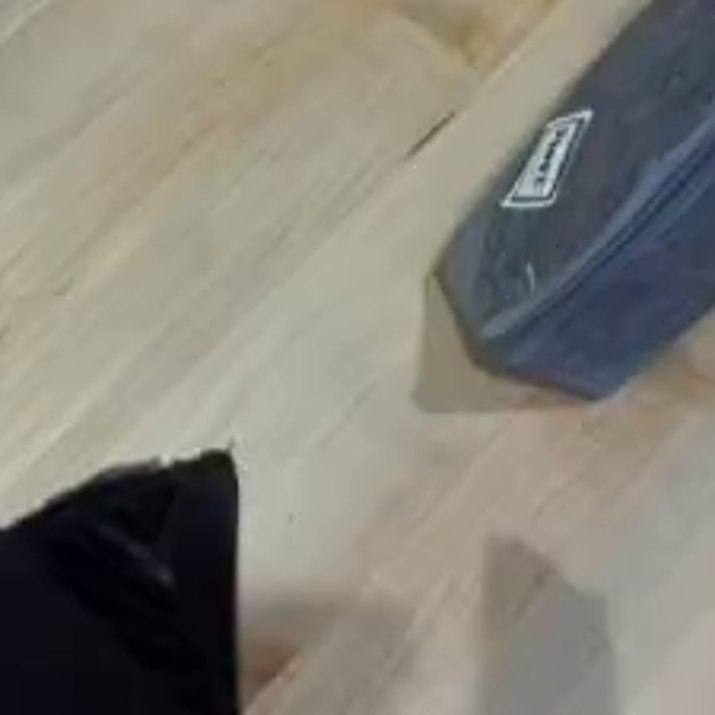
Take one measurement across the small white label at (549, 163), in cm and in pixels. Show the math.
Real size ≈ 3.7 cm
Edges: (524, 208), (579, 112)
Size in pixels = √((579 − 524)² + (208 − 112)²) = 111 px
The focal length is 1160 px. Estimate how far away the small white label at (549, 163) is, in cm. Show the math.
Depth = focal length × real size ÷ size in pixels = 1160 × 3.7 ÷ 111 = 38.7 cm
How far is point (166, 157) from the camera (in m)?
0.419
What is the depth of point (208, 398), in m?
0.395
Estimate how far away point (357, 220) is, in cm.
41.8
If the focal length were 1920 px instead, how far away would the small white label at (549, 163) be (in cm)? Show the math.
Depth = focal length × real size ÷ size in pixels = 1920 × 3.7 ÷ 111 = 64.0 cm
